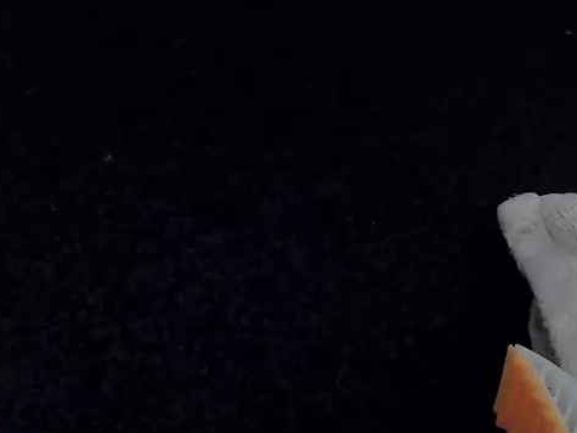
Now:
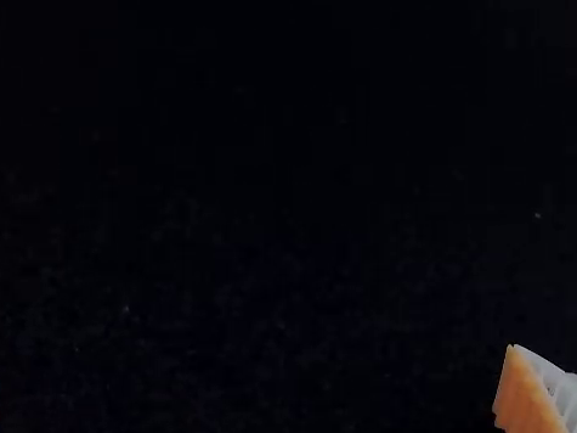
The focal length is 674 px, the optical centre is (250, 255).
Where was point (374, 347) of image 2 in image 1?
[401, 170]
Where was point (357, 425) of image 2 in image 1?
[391, 260]
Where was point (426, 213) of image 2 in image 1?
[443, 30]
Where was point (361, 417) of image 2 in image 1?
[394, 251]
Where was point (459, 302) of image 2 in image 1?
[494, 118]
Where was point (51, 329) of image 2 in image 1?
[23, 191]
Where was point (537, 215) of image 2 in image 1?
[566, 32]
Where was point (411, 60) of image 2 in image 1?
out of view
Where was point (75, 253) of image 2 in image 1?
[49, 110]
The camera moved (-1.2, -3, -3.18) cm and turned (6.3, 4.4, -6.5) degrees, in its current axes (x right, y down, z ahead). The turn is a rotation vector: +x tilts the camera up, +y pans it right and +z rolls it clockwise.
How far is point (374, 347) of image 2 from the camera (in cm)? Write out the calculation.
In image 1: (401, 170)
Lens distortion: small
With the camera's turn undone = (401, 170) rotated by (-6.3, -4.4, 6.5) degrees = (351, 259)
Parallax in y = 259 - 347 = -88 px
Pixels from centre = 259 - 255 = 4 px
Depth = (focal length * move down - pixels from centre * move ahead) / parallax = (674 * (-3) - 4 * (-3.18)) / (-88) = (-2022 - (-12.72)) / (-88) = -2009.28 / (-88) = 22.8 cm
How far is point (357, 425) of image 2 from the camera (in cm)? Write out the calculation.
In image 1: (391, 260)
Lens distortion: too large to triangulate
Depth by eye ~ 20.3 cm
